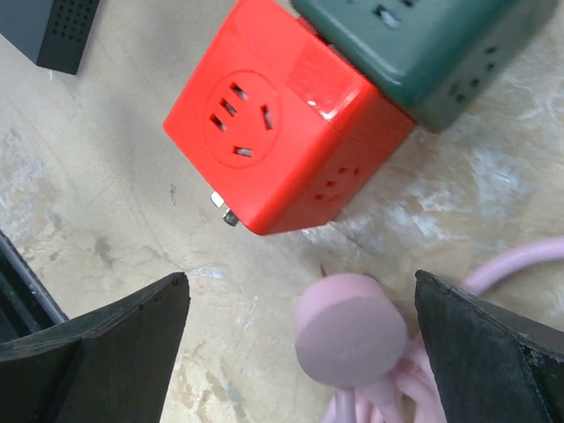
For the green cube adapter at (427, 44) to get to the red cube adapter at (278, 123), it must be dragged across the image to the left.
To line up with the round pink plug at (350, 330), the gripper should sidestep right.
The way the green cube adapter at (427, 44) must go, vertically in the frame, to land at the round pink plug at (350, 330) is down.
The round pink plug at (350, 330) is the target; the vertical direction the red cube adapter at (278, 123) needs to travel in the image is down.
